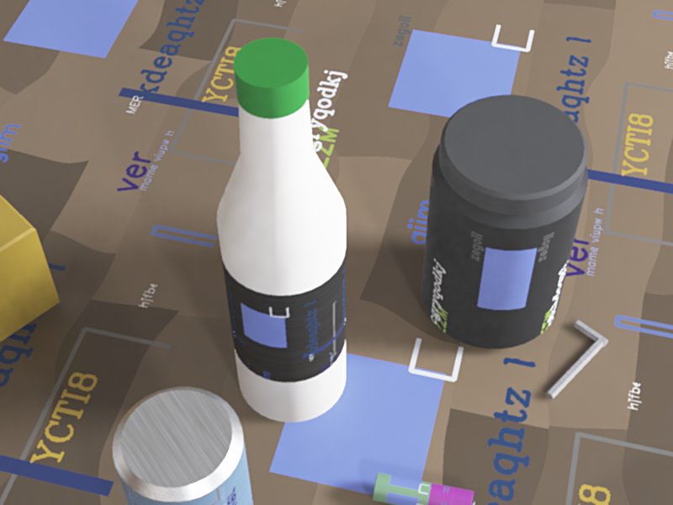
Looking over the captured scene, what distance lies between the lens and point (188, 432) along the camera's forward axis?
457 mm

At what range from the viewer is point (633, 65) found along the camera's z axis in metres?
0.793

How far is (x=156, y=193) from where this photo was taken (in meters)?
0.720

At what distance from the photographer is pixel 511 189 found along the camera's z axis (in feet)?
1.783

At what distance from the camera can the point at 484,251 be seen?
57.1 centimetres

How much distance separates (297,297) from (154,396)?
91 millimetres

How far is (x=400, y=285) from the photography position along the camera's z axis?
2.204 ft

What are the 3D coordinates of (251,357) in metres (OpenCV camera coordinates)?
(-0.043, 0.053, 0.575)

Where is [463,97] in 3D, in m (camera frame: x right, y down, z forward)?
(0.087, -0.106, 0.773)

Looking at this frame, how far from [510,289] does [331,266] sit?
0.116 m

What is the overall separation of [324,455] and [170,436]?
0.526 ft

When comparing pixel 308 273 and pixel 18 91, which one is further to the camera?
pixel 18 91

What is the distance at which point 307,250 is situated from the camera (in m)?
0.506

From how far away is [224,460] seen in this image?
44.9cm

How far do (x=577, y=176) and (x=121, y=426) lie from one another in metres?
0.249

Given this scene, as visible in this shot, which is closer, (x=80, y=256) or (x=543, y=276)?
(x=543, y=276)

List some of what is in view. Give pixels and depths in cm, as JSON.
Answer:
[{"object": "bottle", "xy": [283, 243], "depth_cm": 50.1}]
